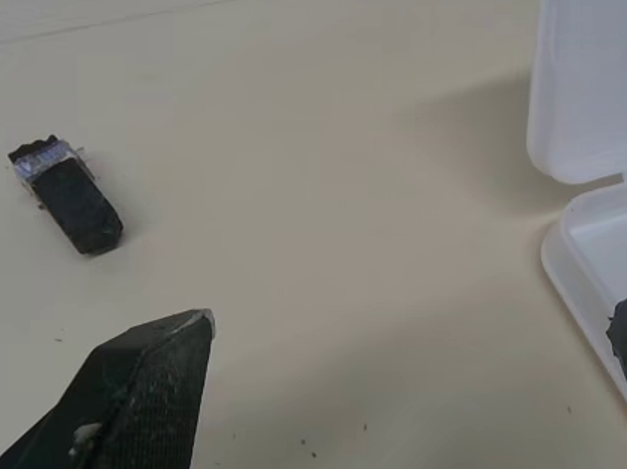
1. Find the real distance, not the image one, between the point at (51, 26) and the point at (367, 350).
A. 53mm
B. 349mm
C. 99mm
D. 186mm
D.
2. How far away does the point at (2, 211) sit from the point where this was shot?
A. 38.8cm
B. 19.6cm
B.
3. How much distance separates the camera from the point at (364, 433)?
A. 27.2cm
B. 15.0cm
B.
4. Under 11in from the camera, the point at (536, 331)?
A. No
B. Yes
B.
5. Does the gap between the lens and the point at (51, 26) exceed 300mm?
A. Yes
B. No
B.
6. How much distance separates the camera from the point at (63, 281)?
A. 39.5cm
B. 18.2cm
B.
